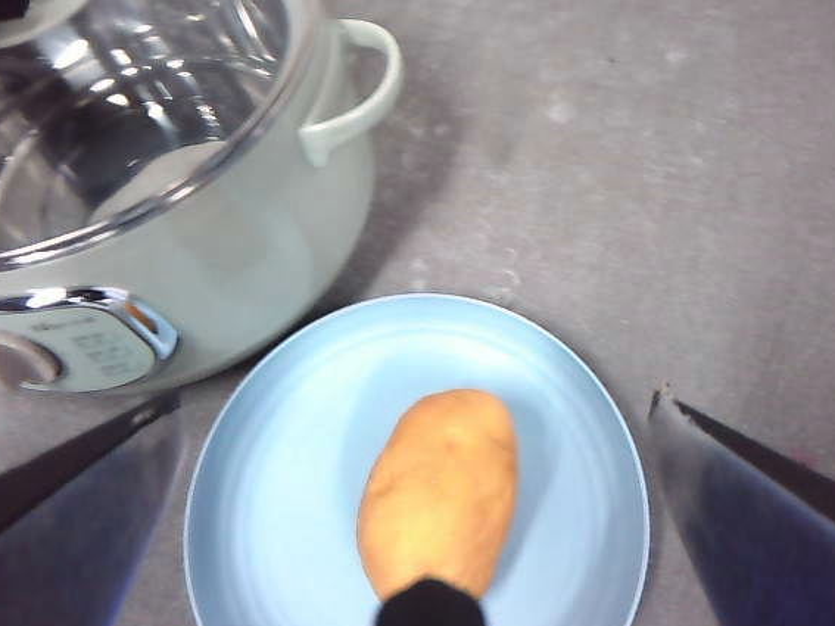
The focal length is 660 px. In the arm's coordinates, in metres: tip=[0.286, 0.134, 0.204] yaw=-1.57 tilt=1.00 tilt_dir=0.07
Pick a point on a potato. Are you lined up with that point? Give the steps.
Potato: pixel (441, 489)
Spot straight below the gripper: (454, 569)
Error right in the picture ≈ -0.004 m
Error up in the picture ≈ 0.026 m
Picture right, in the arm's axes = (cos(yaw), sin(yaw)) = (cos(-1.57), sin(-1.57)) = (0.001, -1.000)
Picture up, in the arm's axes = (-sin(yaw), cos(yaw)) = (1.000, 0.001)
Move = error right × picture right + error up × picture up = -0.004 × (0.001, -1.000) + 0.026 × (1.000, 0.001) = (0.026, 0.004) m
Target = tip + move = (0.286, 0.134) + (0.026, 0.004) = (0.312, 0.138) m
Length of the move = √(0.026² + 0.004²) = 0.026 m
Lined up (within 0.02 m)? 0.026 ≥ 0.02, so no
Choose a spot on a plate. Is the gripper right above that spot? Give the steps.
Plate: pixel (289, 460)
Spot straight below the gripper: (454, 569)
Error right in the picture ≈ -0.081 m
Error up in the picture ≈ 0.060 m
Picture right, in the arm's axes = (cos(yaw), sin(yaw)) = (cos(-1.57), sin(-1.57)) = (0.001, -1.000)
Picture up, in the arm's axes = (-sin(yaw), cos(yaw)) = (1.000, 0.001)
Move = error right × picture right + error up × picture up = -0.081 × (0.001, -1.000) + 0.060 × (1.000, 0.001) = (0.060, 0.081) m
Target = tip + move = (0.286, 0.134) + (0.060, 0.081) = (0.346, 0.215) m
Length of the move = √(0.060² + 0.081²) = 0.101 m
Lined up (within 0.02 m)? 0.101 ≥ 0.02, so no
